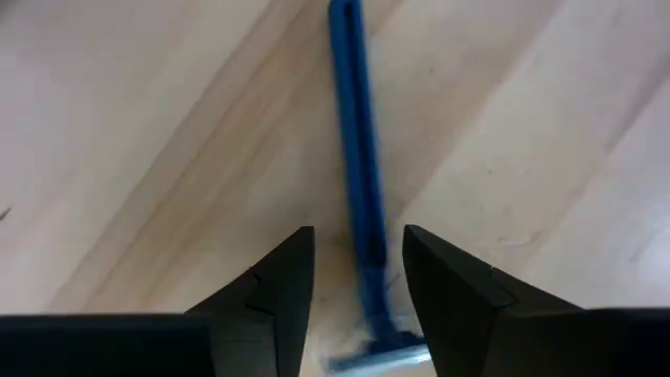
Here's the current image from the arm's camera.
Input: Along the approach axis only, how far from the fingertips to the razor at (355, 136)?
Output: 0.7 cm.
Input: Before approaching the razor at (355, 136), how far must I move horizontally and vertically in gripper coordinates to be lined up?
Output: Left by 0.4 cm, up by 3.4 cm.
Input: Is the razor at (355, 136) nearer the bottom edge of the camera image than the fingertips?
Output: No.
